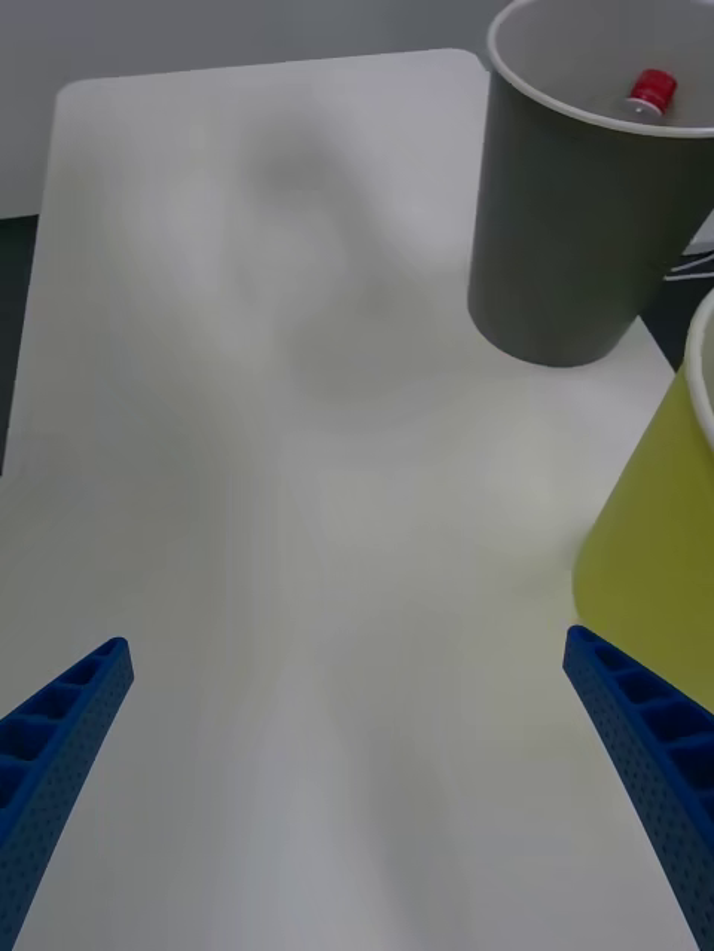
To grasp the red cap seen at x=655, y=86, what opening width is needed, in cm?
Looks like 3.0 cm.
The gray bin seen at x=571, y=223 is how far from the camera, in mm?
The depth is 406 mm.
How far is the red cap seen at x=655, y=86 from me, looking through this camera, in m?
Roughly 0.455 m.
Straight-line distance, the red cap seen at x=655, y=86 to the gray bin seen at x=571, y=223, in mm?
Around 163 mm.
